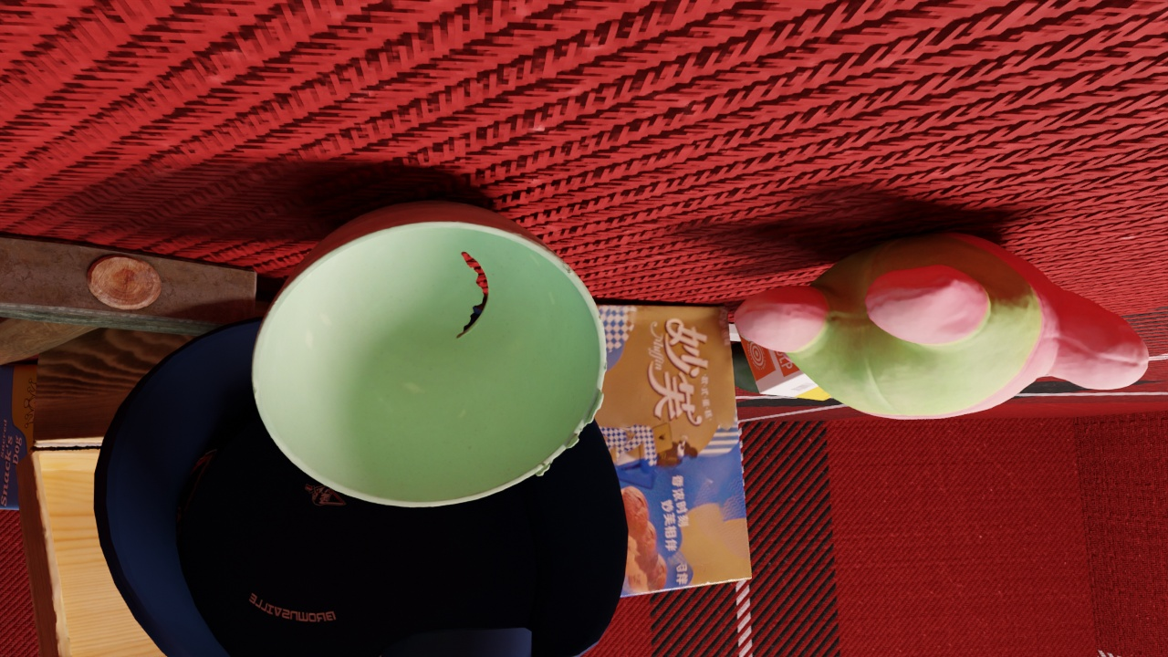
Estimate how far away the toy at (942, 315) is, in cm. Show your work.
Edge pixels: (737, 312), (1147, 367)
True span ≈ 22.6 cm
Span in pixels = √((1147 − 737)² + (367 − 312)²) = 414 px
Focal length ≈ 840 px
Distance = focal length × true span / span in pixels = 840 × 22.6 / 414 = 45.9 cm
